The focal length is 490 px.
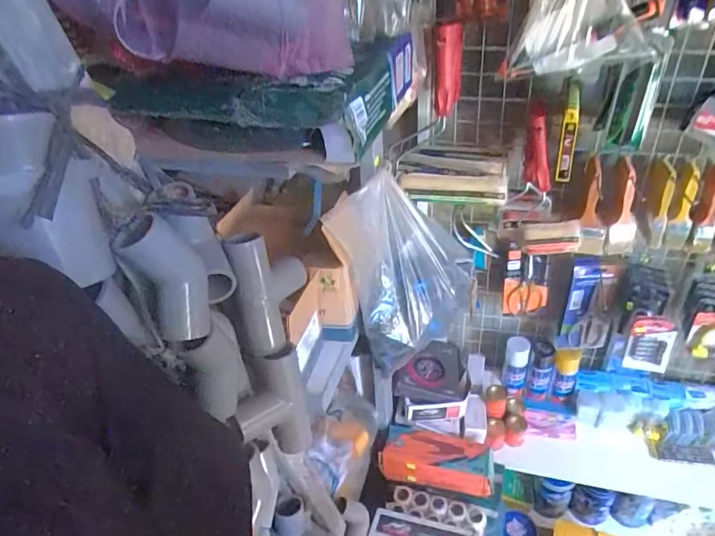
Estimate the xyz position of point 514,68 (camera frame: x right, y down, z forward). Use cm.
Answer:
(28.1, -35.7, 86.5)

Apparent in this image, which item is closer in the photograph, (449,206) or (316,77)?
(316,77)

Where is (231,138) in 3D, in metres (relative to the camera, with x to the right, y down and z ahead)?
(-0.133, -0.139, 0.543)

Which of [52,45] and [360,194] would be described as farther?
[360,194]

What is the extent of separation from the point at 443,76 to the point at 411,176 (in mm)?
199

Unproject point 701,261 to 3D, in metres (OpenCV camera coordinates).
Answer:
(0.813, -0.015, 1.107)

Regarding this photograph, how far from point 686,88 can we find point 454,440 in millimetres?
948

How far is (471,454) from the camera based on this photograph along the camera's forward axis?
119.1 cm

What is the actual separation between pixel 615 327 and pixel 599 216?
0.360 metres

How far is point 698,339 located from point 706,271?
0.180 metres

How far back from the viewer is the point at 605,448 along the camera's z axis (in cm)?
130.2

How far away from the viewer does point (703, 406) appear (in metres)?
1.265

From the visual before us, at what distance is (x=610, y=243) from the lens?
105.5cm

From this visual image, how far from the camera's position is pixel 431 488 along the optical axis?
119.2cm

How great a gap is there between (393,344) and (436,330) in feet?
0.303

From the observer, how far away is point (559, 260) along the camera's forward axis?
1167mm

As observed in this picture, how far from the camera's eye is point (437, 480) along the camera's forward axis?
117.8cm

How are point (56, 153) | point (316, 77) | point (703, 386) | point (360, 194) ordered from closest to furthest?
point (56, 153) → point (316, 77) → point (360, 194) → point (703, 386)

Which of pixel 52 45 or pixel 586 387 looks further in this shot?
pixel 586 387

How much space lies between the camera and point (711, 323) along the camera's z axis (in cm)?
101.4

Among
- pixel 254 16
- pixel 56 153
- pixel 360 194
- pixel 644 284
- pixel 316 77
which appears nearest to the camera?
pixel 56 153

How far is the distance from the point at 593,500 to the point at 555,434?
25.6cm

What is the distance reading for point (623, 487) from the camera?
49.33 inches
